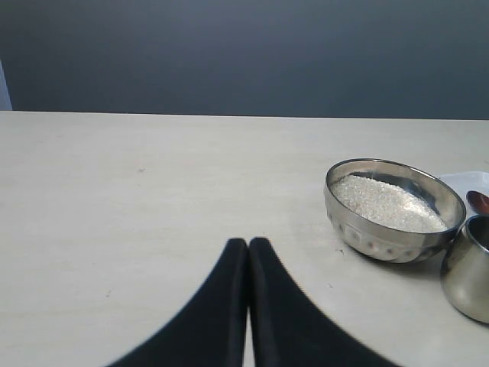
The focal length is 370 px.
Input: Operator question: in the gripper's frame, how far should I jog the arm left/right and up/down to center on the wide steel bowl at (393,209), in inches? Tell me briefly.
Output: Shift 6.9 inches to the right and 5.2 inches down.
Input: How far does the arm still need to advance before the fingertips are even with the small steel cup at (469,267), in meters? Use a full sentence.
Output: The fingertips would draw level with the small steel cup at (469,267) after a forward move of 0.185 meters.
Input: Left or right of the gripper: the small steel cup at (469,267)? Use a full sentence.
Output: Measured against the claw, the small steel cup at (469,267) lies right.
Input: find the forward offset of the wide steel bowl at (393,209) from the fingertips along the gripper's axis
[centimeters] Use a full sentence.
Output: The gripper's remaining advance to be level with the wide steel bowl at (393,209) is 29.9 centimeters.
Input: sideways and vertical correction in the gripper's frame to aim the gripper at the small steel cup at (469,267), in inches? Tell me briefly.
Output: It's 7.9 inches to the right and 5.2 inches down.
